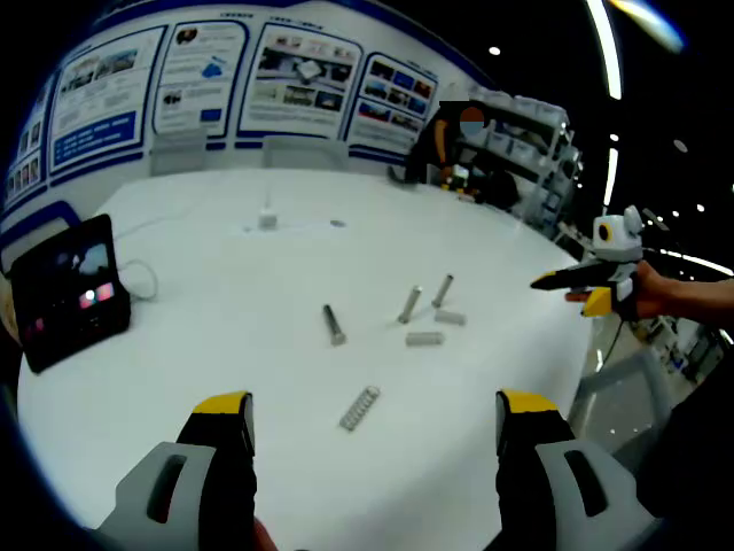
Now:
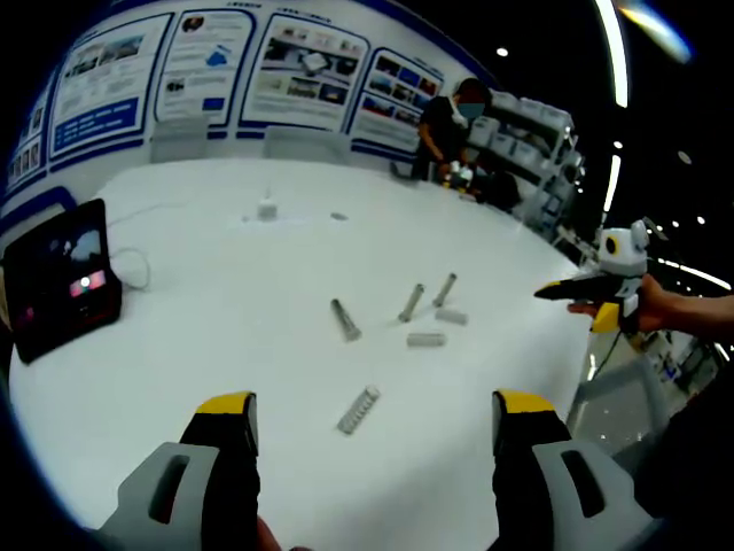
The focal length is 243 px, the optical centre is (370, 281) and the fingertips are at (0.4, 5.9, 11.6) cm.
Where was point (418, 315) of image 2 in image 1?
[416, 316]
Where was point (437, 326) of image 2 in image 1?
[436, 326]
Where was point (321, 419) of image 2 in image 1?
[323, 418]
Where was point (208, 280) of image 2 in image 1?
[211, 289]
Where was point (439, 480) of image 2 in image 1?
[443, 480]
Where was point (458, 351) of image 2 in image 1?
[456, 350]
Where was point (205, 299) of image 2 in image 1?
[209, 307]
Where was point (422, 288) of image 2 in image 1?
[419, 291]
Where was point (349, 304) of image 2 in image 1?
[339, 310]
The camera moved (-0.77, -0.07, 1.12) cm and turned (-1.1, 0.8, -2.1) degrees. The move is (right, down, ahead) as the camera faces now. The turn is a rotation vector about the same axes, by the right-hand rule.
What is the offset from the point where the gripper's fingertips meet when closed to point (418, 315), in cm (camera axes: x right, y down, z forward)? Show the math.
Same point in image 1: (416, 316)
Lens distortion: small
Corrected for the turn = (416, 316) rotated by (1.1, -0.8, 2.1) degrees = (411, 313)
Shift in x = 411 − 418 = -7 px, too small to triangulate
Depth ≈ 34.0 cm
Right of the camera = (x − centre x) × depth / focal length = (418 − 370) × 34.0 / 243 = 6.7 cm
Down from the camera = (y − centre y) × depth / focal length = (315 − 281) × 34.0 / 243 = 4.8 cm
Offset = (right, down, depth) − fingertips = (6.7, 4.8, 34.0) − (0.4, 5.9, 11.6) = (6.3, -1.1, 22.4) cm
Between the fingers? no
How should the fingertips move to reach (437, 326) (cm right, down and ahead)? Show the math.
Same point in image 1: (436, 326)
Lens distortion: small
Corrected for the turn = (436, 326) rotated by (1.1, -0.8, 2.1) degrees = (431, 323)
Shift in x = 431 − 437 = -6 px, too small to triangulate
Depth ≈ 33.2 cm
Right of the camera ≈ 9.4 cm
Down from the camera ≈ 6.5 cm
Offset = (right, down, depth) − fingertips = (9.4, 6.5, 33.2) − (0.4, 5.9, 11.6) = (9.0, 0.6, 21.6) cm
Between the fingers? no
